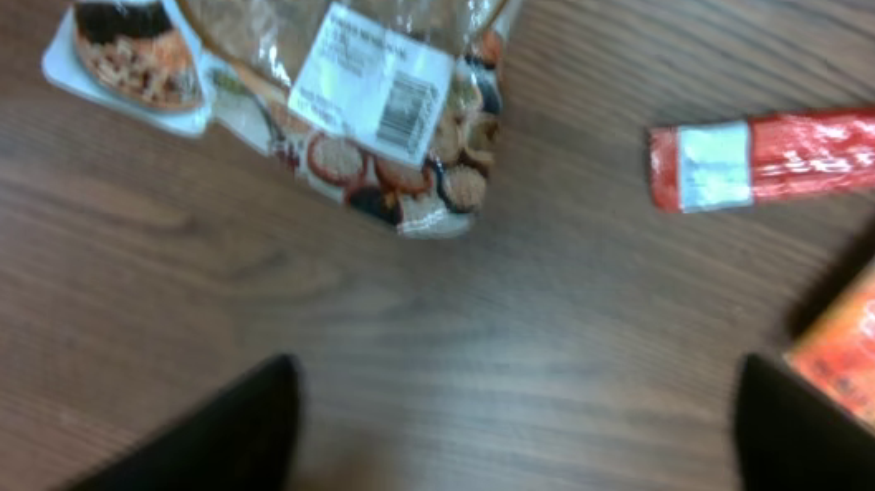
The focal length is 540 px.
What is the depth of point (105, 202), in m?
0.23
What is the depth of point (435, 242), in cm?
22.0
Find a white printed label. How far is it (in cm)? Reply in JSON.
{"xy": [371, 86], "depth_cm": 17.5}
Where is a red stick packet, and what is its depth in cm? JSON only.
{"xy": [783, 157], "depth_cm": 19.1}
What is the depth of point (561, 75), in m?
0.20
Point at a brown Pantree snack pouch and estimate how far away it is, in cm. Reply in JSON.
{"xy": [298, 19], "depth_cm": 17.6}
